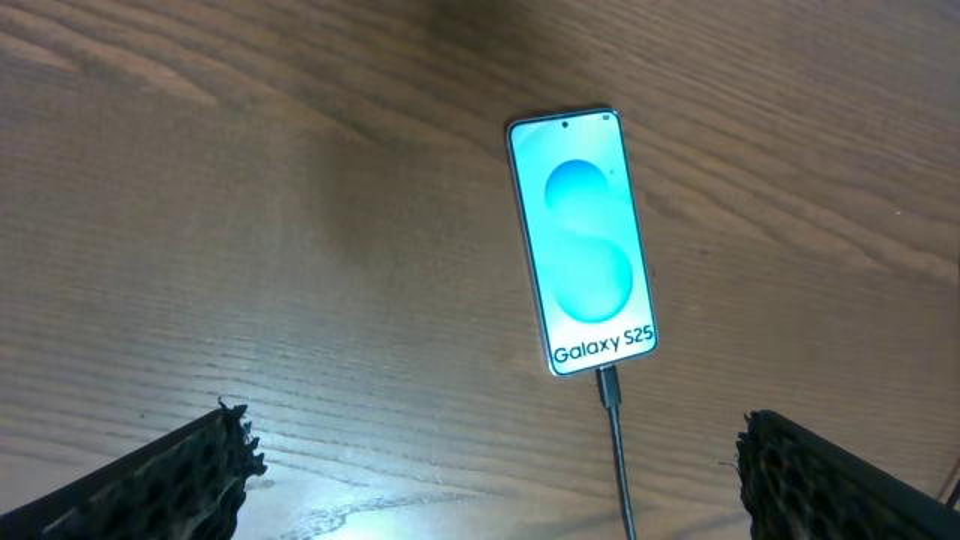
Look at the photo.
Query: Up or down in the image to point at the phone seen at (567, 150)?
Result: up
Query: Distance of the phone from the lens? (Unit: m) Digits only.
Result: 0.274
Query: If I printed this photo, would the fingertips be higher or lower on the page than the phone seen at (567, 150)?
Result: lower
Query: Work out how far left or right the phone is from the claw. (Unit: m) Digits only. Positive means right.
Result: 0.047
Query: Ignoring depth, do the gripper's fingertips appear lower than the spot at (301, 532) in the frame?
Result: no
